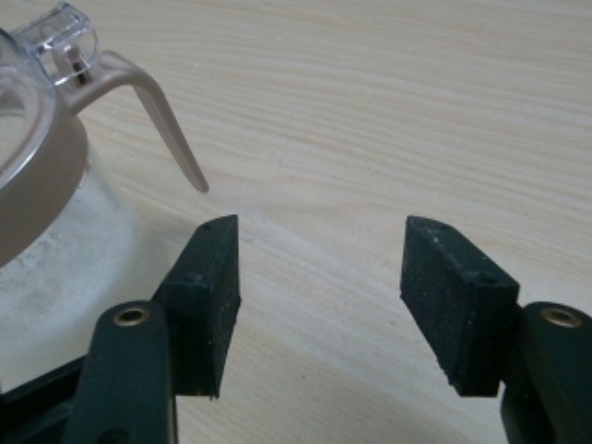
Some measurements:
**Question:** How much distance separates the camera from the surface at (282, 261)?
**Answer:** The depth is 176 mm.

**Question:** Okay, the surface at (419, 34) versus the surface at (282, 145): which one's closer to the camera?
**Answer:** I'd say the surface at (282, 145).

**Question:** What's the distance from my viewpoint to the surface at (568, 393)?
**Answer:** Approximately 52 mm.

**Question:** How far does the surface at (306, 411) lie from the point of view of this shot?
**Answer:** The depth is 138 mm.

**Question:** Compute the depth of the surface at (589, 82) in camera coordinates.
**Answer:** The surface at (589, 82) sits about 233 mm away.

